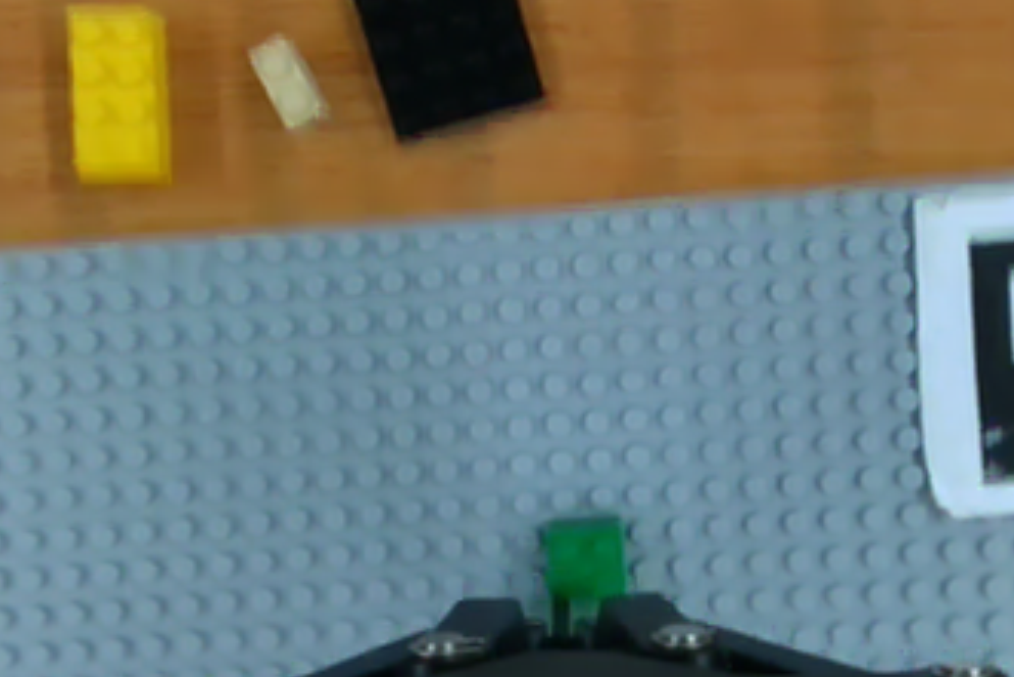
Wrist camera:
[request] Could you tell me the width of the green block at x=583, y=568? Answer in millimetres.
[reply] Roughly 17 millimetres
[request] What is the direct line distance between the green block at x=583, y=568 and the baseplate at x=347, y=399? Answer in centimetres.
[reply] Roughly 6.0 centimetres
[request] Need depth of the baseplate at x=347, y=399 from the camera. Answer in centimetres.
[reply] Roughly 28.7 centimetres
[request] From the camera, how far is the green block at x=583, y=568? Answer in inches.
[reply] Roughly 11.0 inches
